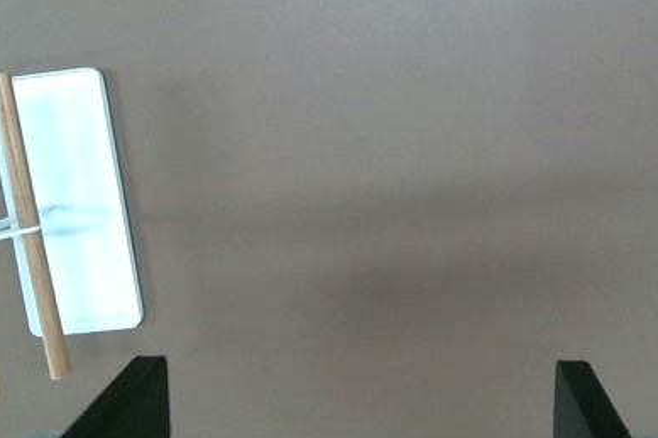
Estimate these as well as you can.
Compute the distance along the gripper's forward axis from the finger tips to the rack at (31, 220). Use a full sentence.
The forward offset of the rack at (31, 220) from the gripper's fingertips along the gripper's pointing direction is 33.1 centimetres.
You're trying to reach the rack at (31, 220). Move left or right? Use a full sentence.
Relative to my fingers, the rack at (31, 220) is on my left.
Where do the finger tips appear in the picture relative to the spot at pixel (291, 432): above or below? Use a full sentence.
The finger tips appear above the spot at pixel (291, 432) in the picture.
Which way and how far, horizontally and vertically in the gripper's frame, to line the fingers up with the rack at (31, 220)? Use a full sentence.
Aligning the claw with the rack at (31, 220) in gripper coordinates takes 27.7 centimetres to the left and 4.0 centimetres down.
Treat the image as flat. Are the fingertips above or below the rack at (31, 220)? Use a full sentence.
In the image, the fingertips are below the rack at (31, 220).
